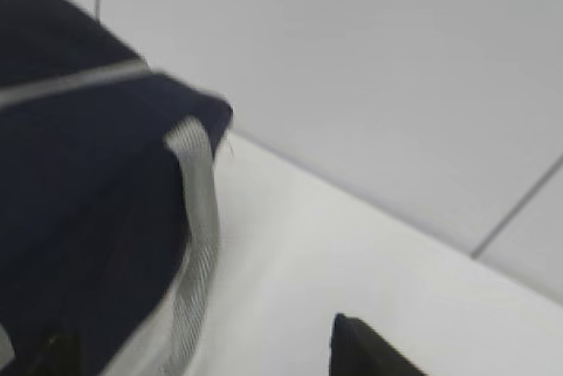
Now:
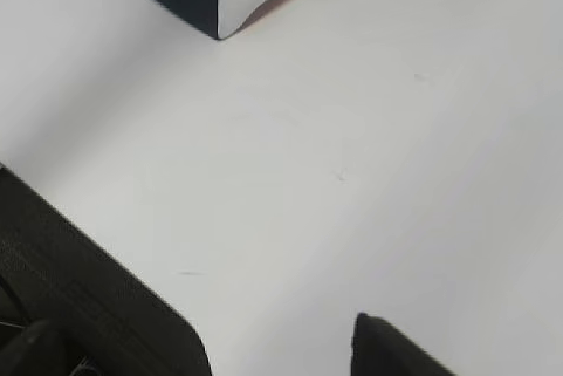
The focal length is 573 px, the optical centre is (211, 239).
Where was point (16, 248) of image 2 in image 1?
out of view
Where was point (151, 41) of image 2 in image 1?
out of view
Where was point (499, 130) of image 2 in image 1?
out of view
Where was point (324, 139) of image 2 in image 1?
out of view
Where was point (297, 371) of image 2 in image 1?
out of view
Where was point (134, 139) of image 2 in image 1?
out of view
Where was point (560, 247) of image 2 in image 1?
out of view
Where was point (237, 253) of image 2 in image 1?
out of view
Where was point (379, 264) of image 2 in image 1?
out of view
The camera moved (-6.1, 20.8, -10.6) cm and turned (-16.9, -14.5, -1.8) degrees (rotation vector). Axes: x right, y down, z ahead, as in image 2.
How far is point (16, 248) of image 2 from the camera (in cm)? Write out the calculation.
Match in image 1: out of view, so can't triangulate
Depth ≈ 148.9 cm
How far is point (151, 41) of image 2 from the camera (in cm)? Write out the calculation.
Match in image 1: out of view, so can't triangulate
Depth ≈ 44.2 cm
